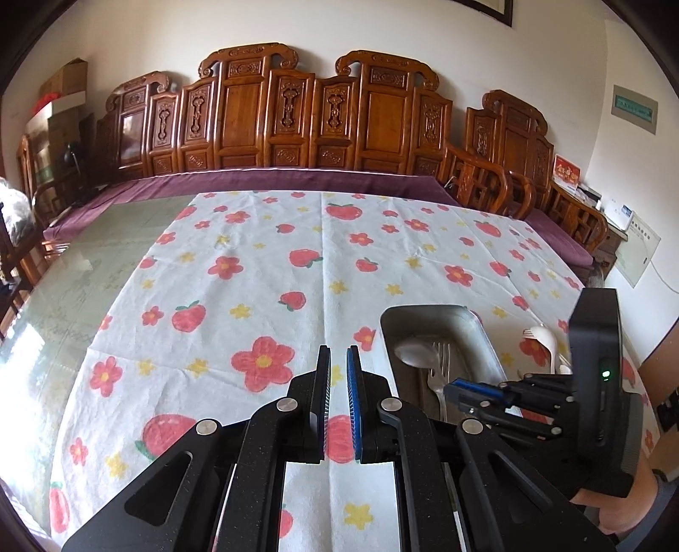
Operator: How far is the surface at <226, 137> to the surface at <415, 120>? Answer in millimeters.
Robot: 940 millimeters.
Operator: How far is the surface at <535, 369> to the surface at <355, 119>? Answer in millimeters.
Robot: 1219 millimeters.
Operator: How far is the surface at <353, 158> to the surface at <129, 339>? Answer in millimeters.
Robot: 1182 millimeters.
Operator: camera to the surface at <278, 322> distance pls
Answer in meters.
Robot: 0.311 meters.
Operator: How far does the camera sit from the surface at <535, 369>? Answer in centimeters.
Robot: 27.9 centimeters.
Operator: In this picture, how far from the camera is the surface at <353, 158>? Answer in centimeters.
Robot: 114.8 centimeters.
